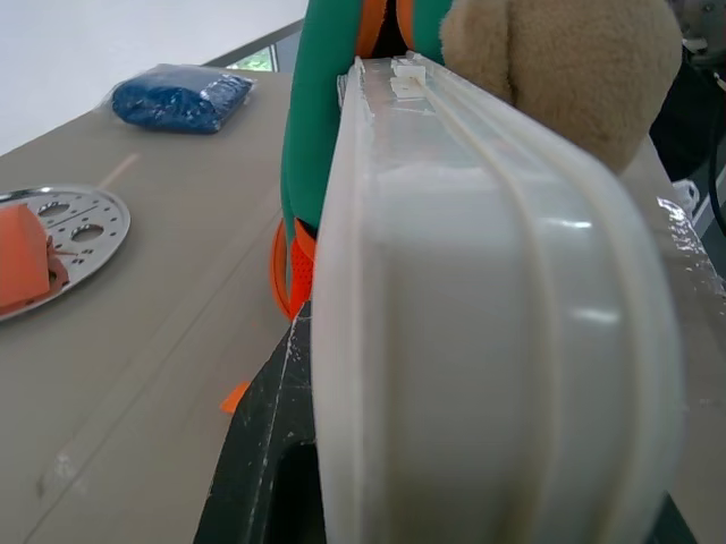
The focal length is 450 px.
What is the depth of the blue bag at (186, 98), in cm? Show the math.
Physical span ≈ 16.6 cm
Edge pixels: (113, 91), (239, 104)
Span in the image = √((239 - 113)² + (104 - 91)²) = 127 px
Distance from the camera = focal length · physical span / span in the image = 450 · 16.6 / 127 = 58.8 cm
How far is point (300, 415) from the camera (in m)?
0.06
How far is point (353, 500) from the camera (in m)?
0.05
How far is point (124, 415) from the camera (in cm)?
28.1
